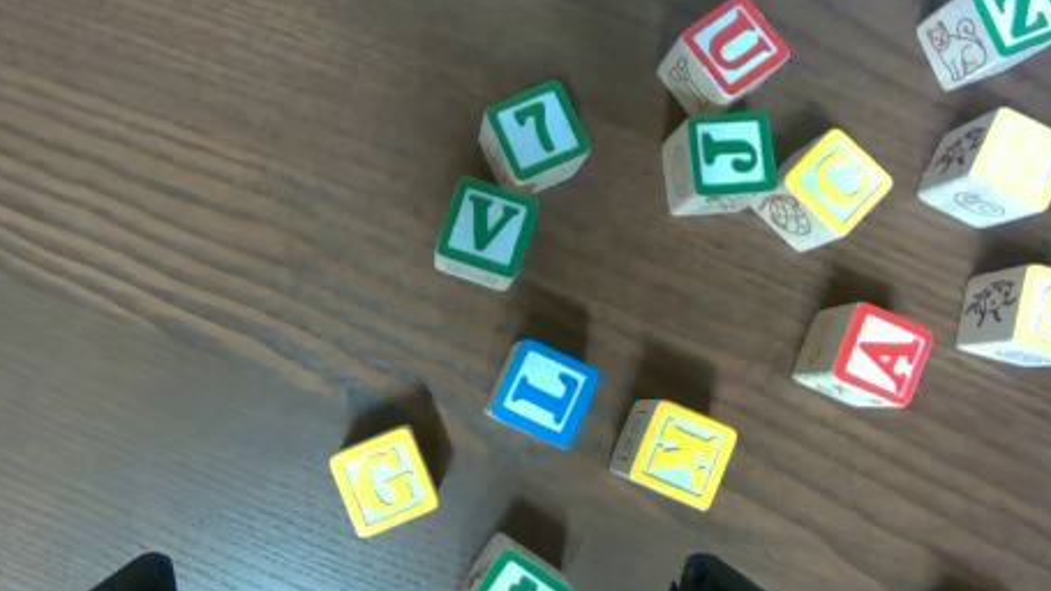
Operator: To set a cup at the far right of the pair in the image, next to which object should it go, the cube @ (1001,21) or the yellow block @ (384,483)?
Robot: the cube
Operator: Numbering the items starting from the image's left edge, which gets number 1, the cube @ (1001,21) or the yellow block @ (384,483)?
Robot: the yellow block
